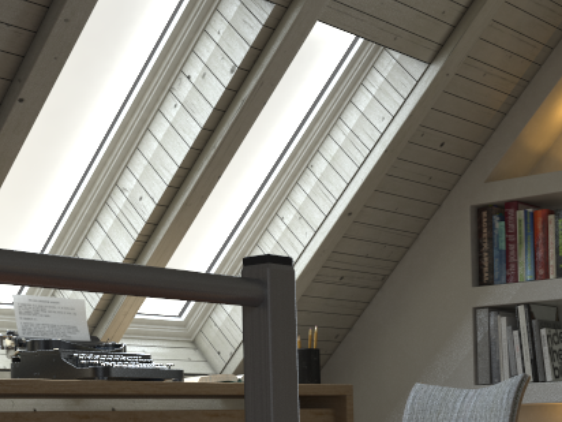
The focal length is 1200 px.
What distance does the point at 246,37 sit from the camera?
3.12m

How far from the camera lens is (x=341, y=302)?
408 centimetres

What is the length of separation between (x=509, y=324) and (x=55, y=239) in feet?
4.68

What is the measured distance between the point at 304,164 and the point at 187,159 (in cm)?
64

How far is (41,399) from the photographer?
3447 mm

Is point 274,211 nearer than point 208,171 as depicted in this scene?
No

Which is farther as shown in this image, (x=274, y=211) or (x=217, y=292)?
(x=274, y=211)

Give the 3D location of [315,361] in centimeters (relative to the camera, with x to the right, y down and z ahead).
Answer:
(10, 44, 360)

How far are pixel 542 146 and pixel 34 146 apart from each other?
1.64 meters

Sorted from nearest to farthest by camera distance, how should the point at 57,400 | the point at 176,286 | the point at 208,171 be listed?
the point at 176,286
the point at 208,171
the point at 57,400

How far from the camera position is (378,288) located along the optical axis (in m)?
4.15

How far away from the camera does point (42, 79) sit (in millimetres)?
2769

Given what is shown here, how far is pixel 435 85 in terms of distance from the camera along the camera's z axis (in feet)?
11.6

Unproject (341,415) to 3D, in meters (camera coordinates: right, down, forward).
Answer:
(0.18, 0.61, 3.59)

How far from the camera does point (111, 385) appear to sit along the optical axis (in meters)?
2.94

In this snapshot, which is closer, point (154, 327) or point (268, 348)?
point (268, 348)

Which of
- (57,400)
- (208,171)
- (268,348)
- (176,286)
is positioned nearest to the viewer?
(176,286)

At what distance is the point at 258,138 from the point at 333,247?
0.40 metres

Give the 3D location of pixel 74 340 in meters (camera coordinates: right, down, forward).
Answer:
(-0.55, 0.35, 3.26)

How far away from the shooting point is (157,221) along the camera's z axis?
3.32 m

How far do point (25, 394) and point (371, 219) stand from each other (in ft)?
4.71

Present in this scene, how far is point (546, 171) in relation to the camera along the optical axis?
13.1 feet

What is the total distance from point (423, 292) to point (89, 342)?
48.6 inches
